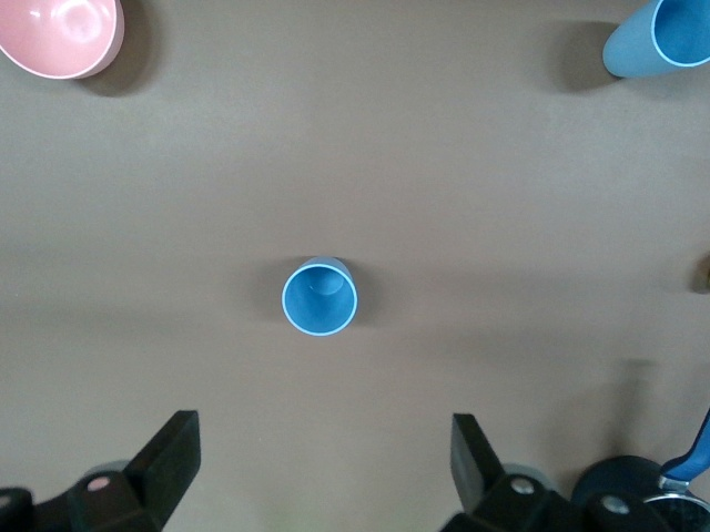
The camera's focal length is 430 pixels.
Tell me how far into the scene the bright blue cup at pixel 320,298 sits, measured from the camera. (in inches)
21.2

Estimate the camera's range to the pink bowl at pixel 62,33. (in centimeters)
47.6

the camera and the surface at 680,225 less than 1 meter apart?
yep

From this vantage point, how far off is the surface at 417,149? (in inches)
20.3

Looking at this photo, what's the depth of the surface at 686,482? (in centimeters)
53.3

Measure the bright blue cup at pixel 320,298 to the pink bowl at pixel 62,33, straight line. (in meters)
0.417

